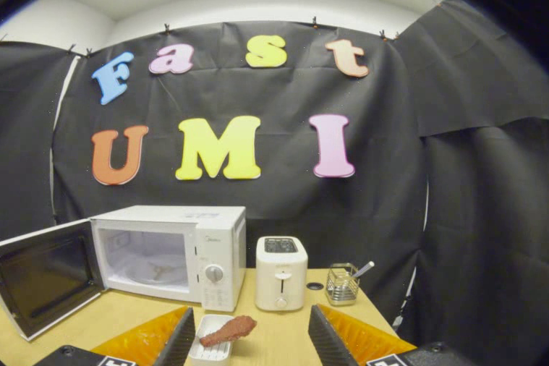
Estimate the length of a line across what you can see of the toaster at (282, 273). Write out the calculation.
Physical size ≈ 12.4 cm
Edge pixels: (256, 273), (305, 273)
Size in pixels = 305 - 256 = 49 px
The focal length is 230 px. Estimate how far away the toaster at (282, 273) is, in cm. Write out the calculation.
Distance = focal length × physical size / size in pixels = 230 × 12.4 / 49 = 58.2 cm
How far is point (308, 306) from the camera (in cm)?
58.6
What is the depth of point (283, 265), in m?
0.550
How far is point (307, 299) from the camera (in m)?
0.629
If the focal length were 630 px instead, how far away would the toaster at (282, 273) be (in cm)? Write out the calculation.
Distance = focal length × physical size / size in pixels = 630 × 12.4 / 49 = 159.4 cm
